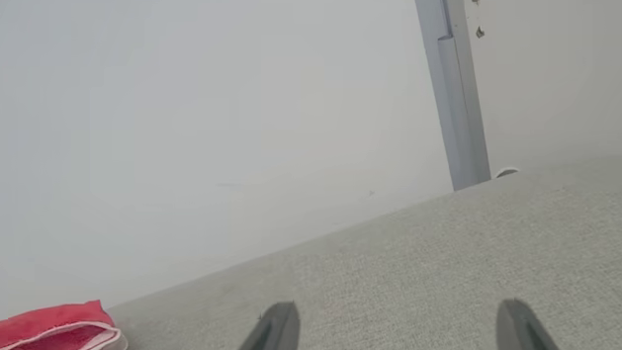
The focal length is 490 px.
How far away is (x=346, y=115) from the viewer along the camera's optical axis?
0.552 m

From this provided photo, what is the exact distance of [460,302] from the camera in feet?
0.857

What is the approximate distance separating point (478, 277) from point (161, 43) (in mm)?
381

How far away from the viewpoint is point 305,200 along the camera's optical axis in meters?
0.574

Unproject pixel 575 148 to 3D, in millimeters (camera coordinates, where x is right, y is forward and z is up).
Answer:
(368, 649, 39)

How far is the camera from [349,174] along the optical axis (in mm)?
572

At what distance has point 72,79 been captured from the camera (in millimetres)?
509

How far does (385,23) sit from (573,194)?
0.283 meters

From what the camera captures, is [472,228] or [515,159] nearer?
[472,228]

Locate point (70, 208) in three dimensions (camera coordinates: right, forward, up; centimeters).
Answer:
(-25.0, 54.9, -3.7)

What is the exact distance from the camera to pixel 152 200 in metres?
0.555

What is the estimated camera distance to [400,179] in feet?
1.914

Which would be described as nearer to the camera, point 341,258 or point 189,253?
point 341,258

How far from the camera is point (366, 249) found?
1.133ft

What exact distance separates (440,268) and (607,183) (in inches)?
6.09

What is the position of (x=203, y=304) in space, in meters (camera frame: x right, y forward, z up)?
(-0.076, 0.350, -0.091)

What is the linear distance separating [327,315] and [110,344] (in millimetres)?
132

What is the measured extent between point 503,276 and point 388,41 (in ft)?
1.097

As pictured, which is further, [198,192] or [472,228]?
[198,192]

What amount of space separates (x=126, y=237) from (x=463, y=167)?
406 mm

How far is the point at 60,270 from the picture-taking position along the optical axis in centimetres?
56.9
